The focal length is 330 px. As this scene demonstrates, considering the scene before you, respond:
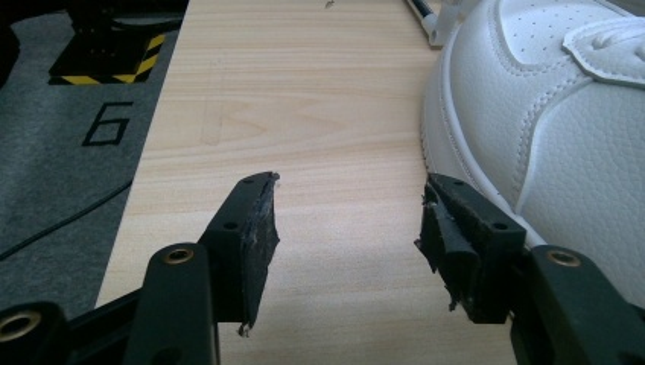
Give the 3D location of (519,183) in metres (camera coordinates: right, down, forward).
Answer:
(0.065, 0.000, 0.108)

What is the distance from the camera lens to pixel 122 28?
1341 millimetres

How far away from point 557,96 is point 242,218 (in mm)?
104

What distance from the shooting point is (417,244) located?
0.13 metres

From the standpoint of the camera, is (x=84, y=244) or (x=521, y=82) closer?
(x=521, y=82)

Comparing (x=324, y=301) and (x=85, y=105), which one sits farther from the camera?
(x=85, y=105)

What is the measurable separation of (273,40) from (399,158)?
5.16 inches

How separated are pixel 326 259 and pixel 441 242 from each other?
0.06 metres

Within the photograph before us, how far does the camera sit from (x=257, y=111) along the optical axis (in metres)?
0.18

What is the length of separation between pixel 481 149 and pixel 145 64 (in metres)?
1.39

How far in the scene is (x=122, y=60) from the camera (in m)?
1.22

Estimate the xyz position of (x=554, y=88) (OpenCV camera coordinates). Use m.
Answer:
(0.076, -0.031, 0.107)

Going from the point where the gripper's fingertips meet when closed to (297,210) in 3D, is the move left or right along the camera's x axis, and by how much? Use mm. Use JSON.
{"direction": "left", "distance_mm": 20}

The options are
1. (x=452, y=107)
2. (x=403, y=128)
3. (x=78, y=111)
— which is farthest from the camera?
(x=78, y=111)

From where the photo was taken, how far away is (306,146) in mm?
168

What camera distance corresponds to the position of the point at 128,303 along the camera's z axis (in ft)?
0.22

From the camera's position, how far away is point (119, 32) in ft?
4.36

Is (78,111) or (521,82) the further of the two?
(78,111)

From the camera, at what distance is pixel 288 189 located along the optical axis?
0.15 m

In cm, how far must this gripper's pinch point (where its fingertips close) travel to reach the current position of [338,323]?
4.2

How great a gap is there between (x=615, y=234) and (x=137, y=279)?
153 mm

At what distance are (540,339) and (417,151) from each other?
11.7 cm

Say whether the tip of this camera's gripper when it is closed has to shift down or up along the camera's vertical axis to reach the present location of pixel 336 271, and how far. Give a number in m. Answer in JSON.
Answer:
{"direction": "down", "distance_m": 0.027}

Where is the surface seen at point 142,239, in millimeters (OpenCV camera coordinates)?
(-73, 23, 133)

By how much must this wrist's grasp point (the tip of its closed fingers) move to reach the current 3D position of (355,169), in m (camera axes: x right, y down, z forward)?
(0.006, -0.014, 0.046)

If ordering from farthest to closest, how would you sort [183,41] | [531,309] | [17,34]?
[17,34] > [183,41] > [531,309]

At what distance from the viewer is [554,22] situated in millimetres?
132
